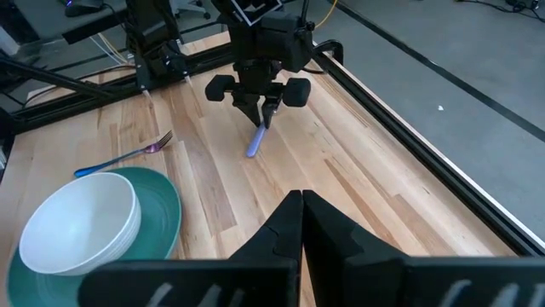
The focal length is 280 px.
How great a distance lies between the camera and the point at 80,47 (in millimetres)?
2872

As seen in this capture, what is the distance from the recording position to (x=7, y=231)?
468mm

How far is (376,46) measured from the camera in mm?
2418

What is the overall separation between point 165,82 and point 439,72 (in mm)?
2102

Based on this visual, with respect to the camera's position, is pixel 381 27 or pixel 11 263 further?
pixel 381 27

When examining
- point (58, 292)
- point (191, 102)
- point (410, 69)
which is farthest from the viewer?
point (410, 69)

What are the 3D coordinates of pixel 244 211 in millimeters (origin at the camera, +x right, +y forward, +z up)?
(-53, 443, -90)

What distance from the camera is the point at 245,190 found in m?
0.468

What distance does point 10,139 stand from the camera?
0.632 meters

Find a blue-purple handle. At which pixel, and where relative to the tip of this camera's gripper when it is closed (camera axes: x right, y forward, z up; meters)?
(255,142), offset (-0.054, 0.417, 0.040)

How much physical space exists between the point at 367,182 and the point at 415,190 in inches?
2.93

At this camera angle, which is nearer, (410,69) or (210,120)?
(210,120)

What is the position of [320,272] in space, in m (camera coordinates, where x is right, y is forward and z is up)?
(0.012, 0.078, -0.033)

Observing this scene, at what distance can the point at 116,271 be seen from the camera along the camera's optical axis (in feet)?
0.115

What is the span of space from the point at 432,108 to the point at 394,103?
239 mm

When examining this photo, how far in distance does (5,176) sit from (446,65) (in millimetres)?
2566

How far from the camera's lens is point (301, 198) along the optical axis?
96 mm

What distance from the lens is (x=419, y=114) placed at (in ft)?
5.980
